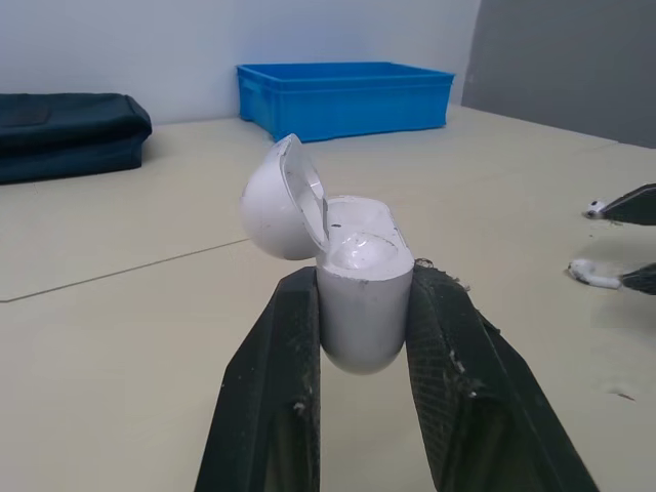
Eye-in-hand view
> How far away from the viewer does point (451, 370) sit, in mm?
63 mm
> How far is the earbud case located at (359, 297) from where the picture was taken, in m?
0.078 m
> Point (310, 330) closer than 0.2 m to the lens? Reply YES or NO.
YES
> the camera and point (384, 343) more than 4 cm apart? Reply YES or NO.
YES
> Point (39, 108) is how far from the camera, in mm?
476 mm
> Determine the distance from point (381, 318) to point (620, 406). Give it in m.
0.173 m
